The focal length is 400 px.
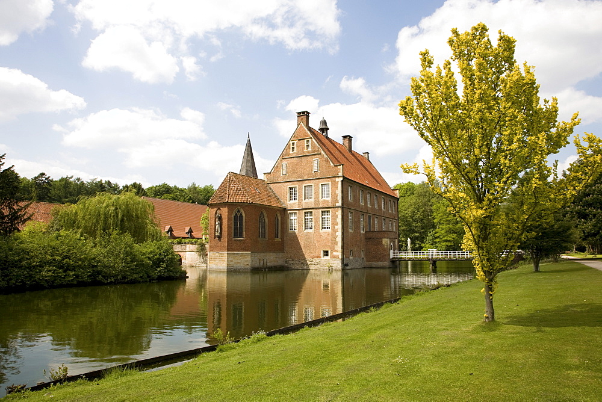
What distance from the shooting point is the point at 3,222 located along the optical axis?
2281cm

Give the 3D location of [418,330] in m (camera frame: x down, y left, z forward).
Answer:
(2.88, -2.61, 9.00)

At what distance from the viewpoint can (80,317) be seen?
13.5m

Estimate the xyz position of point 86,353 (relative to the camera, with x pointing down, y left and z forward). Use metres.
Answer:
(3.49, 4.89, 9.22)

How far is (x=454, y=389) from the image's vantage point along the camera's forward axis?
525 cm

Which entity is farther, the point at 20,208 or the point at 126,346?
the point at 20,208

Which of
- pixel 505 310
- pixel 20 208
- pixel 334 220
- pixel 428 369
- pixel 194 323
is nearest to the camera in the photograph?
pixel 428 369

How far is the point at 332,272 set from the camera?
35.2 metres

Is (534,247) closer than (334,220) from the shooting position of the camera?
Yes

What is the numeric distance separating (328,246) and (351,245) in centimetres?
262

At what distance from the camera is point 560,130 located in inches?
325

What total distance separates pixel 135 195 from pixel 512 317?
26.8m

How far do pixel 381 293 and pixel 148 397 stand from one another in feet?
49.6

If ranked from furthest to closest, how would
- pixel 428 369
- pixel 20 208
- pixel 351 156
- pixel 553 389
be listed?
pixel 351 156 → pixel 20 208 → pixel 428 369 → pixel 553 389

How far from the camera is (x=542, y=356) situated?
6.26m

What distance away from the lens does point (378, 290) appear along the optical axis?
2109 centimetres

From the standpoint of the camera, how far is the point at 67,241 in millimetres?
23109

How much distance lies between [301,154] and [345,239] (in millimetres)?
9549

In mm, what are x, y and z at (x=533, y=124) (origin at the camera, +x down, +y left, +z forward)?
(-1597, -4878, 8461)

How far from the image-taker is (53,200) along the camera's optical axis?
2534 inches

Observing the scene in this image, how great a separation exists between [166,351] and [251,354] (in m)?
2.58

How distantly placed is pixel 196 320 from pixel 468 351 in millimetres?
8949

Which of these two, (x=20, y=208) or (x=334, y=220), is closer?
(x=20, y=208)
